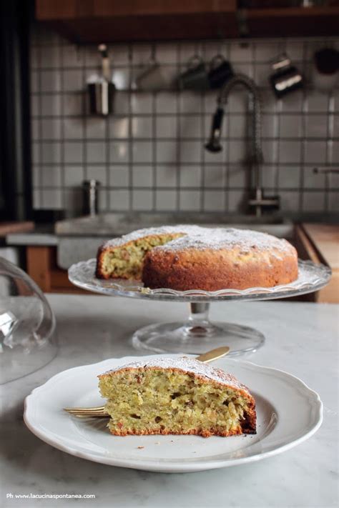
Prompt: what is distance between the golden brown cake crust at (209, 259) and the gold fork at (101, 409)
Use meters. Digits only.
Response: 0.307

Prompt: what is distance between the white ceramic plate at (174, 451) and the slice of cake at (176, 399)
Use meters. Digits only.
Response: 0.048

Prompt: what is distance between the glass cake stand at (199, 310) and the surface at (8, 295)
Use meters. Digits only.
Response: 0.227

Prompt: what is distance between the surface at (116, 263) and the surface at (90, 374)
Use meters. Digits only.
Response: 0.301

